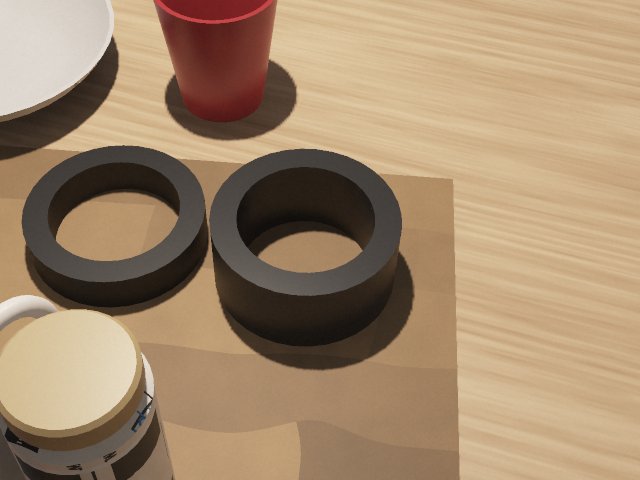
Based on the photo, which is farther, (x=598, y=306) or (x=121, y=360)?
(x=598, y=306)

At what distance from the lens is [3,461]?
0.403 meters

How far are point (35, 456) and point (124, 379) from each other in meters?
0.044

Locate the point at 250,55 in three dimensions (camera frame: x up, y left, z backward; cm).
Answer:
(11.5, 4.3, -57.4)

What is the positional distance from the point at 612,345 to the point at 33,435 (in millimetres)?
322

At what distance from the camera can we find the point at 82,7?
658 millimetres

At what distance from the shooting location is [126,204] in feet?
1.868

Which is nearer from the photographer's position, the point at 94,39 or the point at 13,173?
the point at 13,173

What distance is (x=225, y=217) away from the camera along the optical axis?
1.647 ft

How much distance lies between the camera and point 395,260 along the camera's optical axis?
0.504 metres

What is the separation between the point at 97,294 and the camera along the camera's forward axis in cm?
51.1

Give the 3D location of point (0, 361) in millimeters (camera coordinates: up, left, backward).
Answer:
(-47, 122, -353)

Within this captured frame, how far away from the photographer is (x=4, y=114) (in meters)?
0.566

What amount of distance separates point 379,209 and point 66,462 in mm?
229

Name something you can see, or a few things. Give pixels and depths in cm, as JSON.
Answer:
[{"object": "jar", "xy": [81, 401], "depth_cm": 34.3}]

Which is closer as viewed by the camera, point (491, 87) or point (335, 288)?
point (335, 288)

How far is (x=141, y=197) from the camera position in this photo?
1.881ft

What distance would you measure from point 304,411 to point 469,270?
0.136 metres
